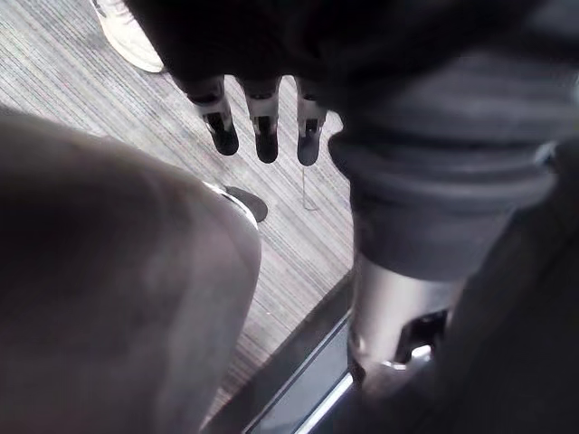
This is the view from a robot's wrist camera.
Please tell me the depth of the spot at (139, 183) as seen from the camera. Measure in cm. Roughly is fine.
11
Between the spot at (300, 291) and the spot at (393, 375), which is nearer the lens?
spot at (393, 375)
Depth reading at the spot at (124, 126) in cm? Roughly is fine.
51
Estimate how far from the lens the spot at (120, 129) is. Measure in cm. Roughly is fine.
51
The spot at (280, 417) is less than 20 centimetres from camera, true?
no
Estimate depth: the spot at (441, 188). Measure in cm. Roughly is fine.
6
